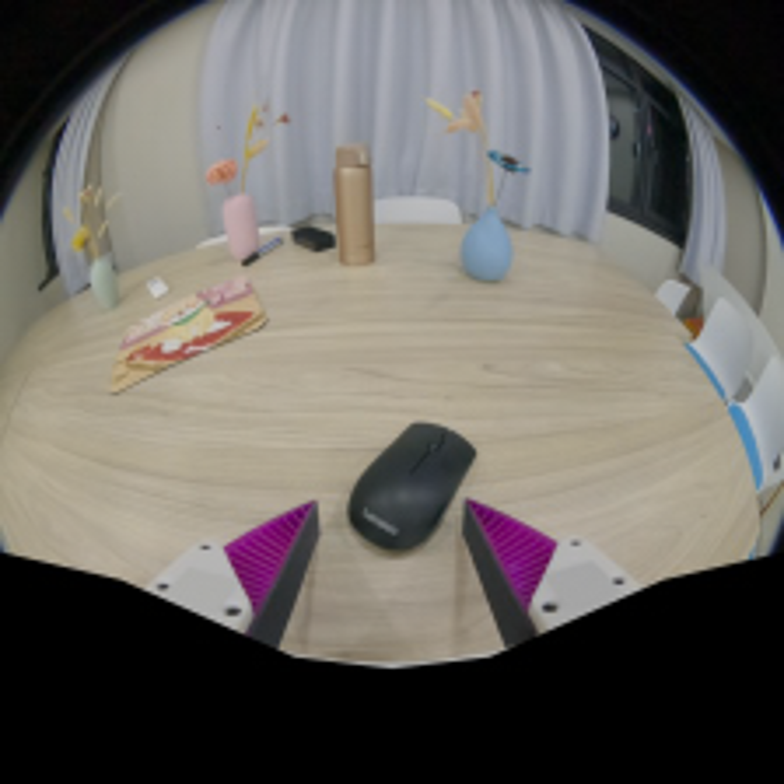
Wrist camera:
**If you scanned the image starting at its left edge, which would you reach last, the light blue vase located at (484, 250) or the brown bottle located at (351, 162)?**
The light blue vase.

**If a sideways scanning beam hits the brown bottle located at (351, 162) after the light blue vase, is it travelling toward the left or right?**
Left.

